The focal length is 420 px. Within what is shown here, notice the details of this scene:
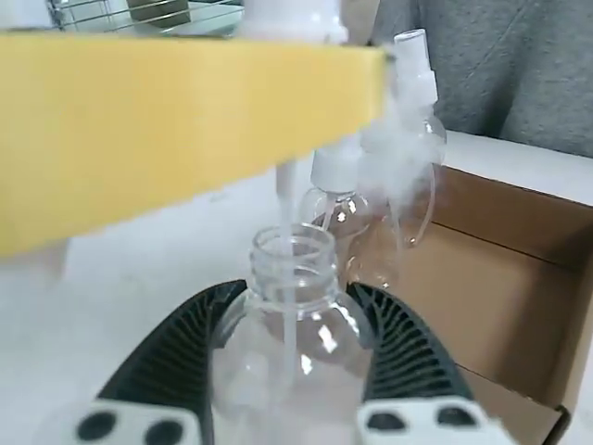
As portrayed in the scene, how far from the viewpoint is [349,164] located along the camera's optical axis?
18.4 cm

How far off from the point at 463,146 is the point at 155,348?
0.401 metres

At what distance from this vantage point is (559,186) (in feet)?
1.192

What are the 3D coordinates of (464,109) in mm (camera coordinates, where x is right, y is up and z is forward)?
(190, 134, 496)

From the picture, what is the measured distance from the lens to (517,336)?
0.790ft

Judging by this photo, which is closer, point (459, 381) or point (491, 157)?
point (459, 381)

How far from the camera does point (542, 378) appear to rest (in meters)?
0.222

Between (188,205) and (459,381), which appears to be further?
(188,205)

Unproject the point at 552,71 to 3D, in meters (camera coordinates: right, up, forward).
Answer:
(0.241, 0.146, 0.406)

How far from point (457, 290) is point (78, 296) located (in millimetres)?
248

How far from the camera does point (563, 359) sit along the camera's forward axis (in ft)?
0.672

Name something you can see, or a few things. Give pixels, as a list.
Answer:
- clear plastic bottle (292,371)

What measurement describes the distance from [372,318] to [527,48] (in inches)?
16.52

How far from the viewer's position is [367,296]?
11.9 cm

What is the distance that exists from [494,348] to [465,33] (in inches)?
13.83

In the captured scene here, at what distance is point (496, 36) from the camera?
0.432m

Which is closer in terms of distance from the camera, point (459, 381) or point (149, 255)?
point (459, 381)

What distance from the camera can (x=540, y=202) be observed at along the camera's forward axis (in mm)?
283
